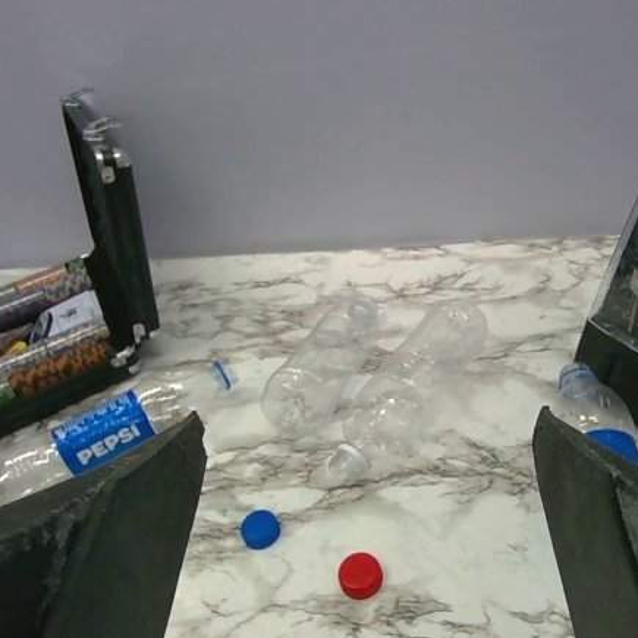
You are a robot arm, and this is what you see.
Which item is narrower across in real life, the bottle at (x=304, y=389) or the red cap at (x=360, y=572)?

the red cap

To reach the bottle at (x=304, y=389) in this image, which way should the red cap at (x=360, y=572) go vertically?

up

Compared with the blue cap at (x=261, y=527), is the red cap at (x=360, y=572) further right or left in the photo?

right

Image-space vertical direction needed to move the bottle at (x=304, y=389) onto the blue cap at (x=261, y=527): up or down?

down

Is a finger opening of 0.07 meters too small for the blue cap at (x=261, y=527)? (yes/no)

no

